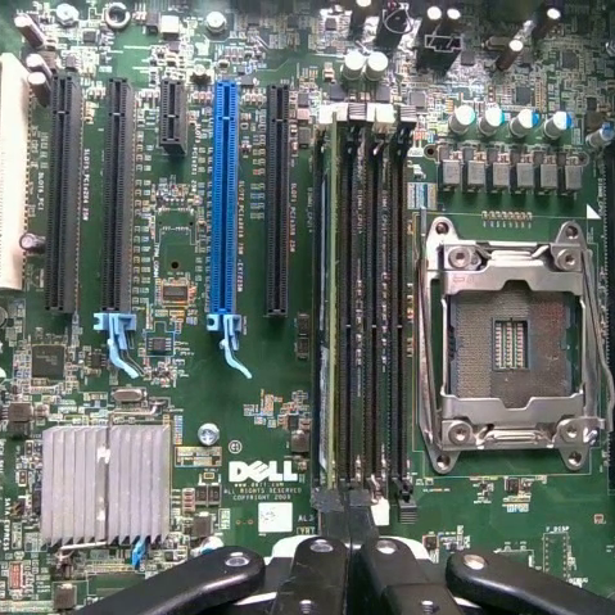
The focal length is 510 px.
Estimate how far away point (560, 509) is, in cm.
21.1
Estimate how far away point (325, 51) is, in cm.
21.1
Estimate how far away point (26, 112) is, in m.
0.20
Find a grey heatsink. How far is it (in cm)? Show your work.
Location: (107, 475)
Endpoints: (43, 484), (168, 484)
Size in pixels = 168 - 43 = 125 px
Actual size ~ 4.6 cm
Distance = focal length * actual size / size in pixels = 510 * 4.6 / 125 = 18.8 cm
